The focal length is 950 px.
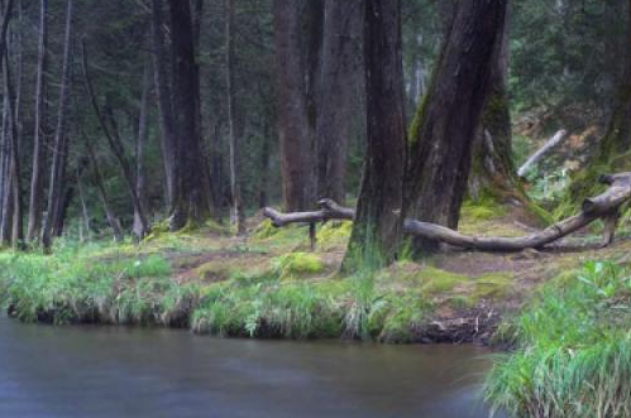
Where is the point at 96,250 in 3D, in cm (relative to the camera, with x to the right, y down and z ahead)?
(-437, 83, 1875)

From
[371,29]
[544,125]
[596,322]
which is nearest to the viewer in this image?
[596,322]

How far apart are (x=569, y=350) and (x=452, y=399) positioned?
3.57 ft

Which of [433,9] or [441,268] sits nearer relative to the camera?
[441,268]

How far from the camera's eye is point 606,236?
1054 centimetres

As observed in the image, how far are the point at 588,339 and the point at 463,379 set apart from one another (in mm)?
1493

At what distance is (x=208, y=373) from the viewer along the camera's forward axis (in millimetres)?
8052

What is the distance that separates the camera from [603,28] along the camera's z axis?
22924 mm

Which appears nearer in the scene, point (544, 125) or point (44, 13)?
point (44, 13)

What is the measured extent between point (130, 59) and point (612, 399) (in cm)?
2812

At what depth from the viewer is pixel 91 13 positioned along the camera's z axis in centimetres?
2787

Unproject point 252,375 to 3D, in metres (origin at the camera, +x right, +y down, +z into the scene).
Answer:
(-0.53, 1.40, 7.92)

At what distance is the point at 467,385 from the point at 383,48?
4.55 metres

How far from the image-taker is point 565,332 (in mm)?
6341

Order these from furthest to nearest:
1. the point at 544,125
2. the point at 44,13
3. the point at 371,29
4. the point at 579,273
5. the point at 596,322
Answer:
the point at 544,125, the point at 44,13, the point at 371,29, the point at 579,273, the point at 596,322

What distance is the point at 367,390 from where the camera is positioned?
7119 millimetres

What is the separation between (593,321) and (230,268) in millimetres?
6591

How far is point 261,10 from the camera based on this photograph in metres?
27.8

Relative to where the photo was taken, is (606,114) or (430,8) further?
(430,8)

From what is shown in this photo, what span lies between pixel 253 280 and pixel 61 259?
245 inches

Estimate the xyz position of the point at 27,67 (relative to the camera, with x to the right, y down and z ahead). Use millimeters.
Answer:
(-9146, -4498, 29784)

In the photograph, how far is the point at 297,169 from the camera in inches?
706

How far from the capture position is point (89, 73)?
27371mm
